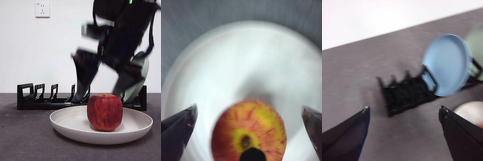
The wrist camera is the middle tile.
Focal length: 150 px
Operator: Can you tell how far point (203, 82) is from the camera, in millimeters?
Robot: 195 millimeters
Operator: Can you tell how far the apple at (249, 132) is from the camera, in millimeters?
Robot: 115 millimeters
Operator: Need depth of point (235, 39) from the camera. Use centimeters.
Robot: 18.3 centimeters
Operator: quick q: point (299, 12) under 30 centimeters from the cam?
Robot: yes
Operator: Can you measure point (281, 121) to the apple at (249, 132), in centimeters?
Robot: 3.1 centimeters
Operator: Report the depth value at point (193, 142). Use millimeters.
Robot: 194 millimeters
